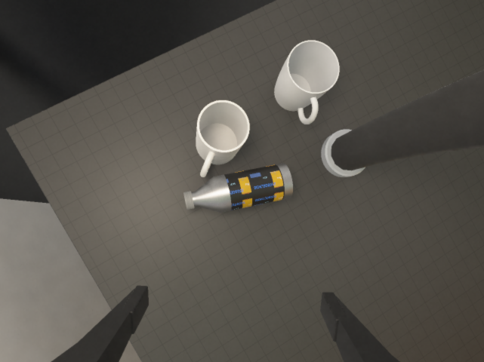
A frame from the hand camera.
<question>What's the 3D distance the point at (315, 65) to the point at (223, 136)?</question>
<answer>20.4 centimetres.</answer>
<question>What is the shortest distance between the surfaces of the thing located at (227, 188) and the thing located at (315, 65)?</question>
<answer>8.0 centimetres.</answer>
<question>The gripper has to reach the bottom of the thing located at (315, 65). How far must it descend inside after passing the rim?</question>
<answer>9.6 centimetres.</answer>
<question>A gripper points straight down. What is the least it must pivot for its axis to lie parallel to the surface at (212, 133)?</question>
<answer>90 deg.</answer>
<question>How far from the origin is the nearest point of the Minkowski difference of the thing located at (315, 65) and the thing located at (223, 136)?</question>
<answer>9.5 centimetres.</answer>
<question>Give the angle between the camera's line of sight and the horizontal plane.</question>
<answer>78 deg.</answer>
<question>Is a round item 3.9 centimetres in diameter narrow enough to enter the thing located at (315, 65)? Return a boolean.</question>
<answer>True</answer>
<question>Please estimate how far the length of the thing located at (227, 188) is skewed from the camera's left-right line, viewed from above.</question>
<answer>12 deg.</answer>
